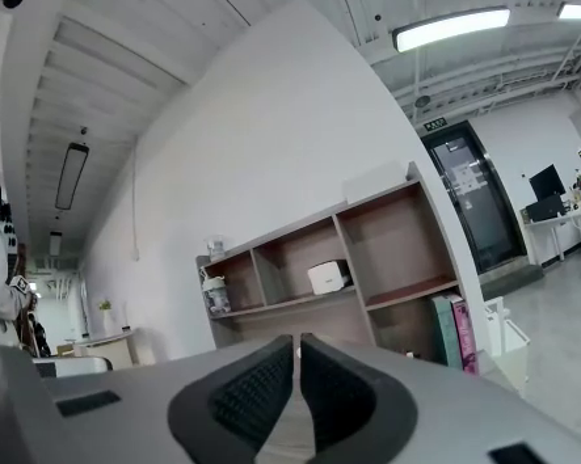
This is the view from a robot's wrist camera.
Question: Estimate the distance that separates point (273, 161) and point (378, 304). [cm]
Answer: It comes to 68.5cm.

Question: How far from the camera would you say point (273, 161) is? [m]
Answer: Depth: 0.837m.

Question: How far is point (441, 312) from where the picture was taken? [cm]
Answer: Depth: 37.4cm.

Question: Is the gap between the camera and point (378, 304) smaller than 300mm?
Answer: nope

